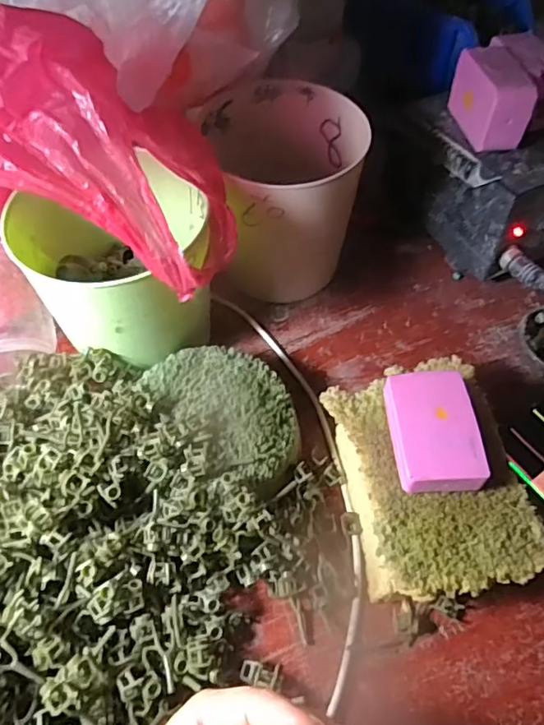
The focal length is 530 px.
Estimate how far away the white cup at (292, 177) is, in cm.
39.5
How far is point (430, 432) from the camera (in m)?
0.288
